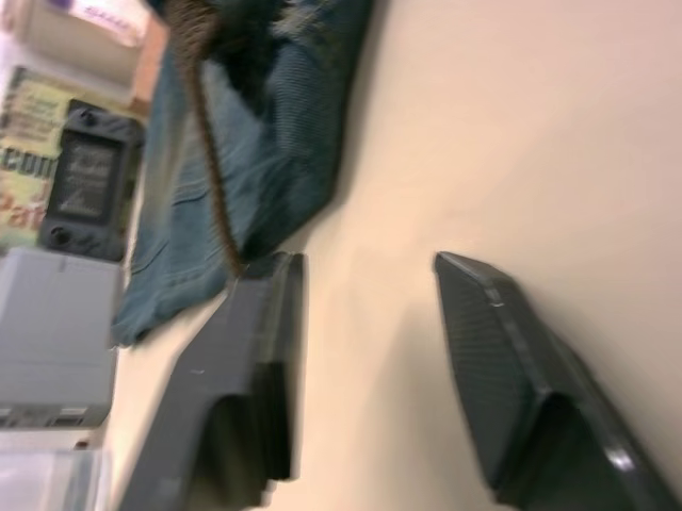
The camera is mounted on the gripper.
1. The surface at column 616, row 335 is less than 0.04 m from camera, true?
Nope
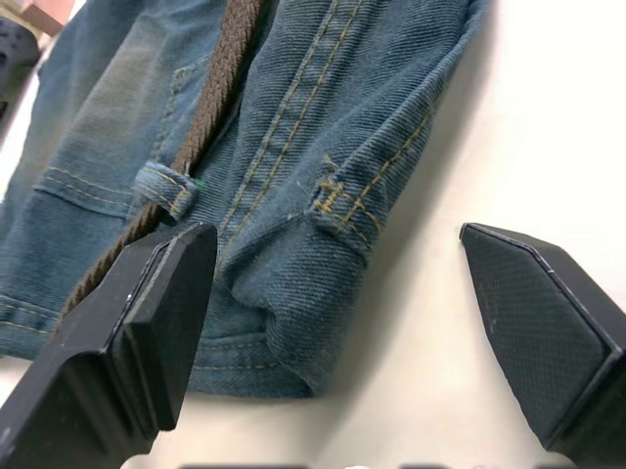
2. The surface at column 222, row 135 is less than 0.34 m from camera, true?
Yep
